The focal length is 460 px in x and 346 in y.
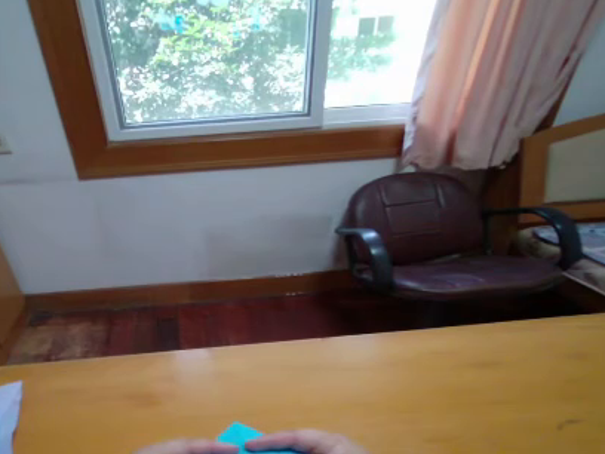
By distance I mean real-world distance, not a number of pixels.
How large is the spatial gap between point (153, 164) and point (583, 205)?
1.542m

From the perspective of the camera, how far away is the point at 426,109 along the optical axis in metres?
1.822

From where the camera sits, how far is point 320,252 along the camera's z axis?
6.476 feet

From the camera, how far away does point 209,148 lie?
170.4 centimetres

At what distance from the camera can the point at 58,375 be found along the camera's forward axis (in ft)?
1.587

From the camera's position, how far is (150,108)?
16.959 feet

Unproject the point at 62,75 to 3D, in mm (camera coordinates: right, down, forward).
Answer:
(-750, -620, 1472)

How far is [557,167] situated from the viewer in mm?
1913

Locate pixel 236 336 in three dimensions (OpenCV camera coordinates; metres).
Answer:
(-0.255, 0.568, 1.747)

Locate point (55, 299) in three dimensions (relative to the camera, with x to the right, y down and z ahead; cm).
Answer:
(-104.2, 39.4, 177.3)

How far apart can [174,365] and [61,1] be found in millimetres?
1456

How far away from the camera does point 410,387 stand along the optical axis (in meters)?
0.530

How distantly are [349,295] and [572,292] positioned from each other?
747 mm

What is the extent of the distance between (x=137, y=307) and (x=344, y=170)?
1.109 metres

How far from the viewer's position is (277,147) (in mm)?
1794

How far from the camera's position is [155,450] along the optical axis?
310 mm
